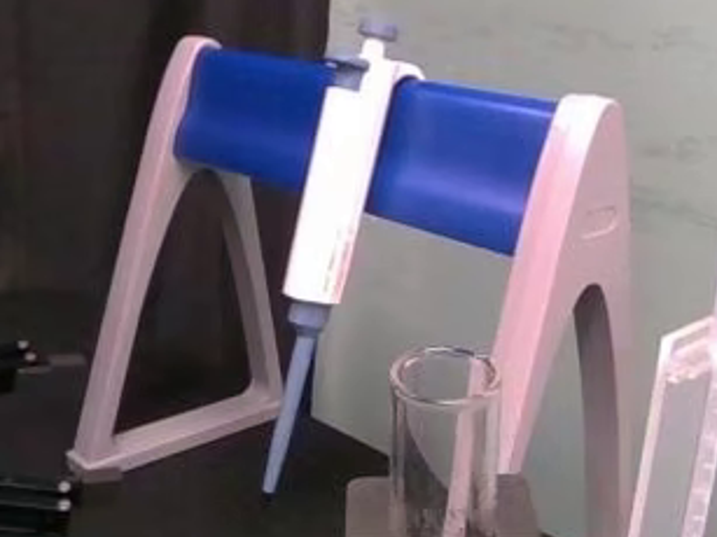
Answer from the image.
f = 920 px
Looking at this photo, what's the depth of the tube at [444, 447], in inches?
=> 5.5 inches from the camera.
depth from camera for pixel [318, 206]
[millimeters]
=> Its depth is about 433 millimeters.
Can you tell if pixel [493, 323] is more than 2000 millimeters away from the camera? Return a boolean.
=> False
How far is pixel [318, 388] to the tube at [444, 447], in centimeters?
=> Roughly 100.2 centimeters in a straight line.
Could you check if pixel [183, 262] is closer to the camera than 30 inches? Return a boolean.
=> False
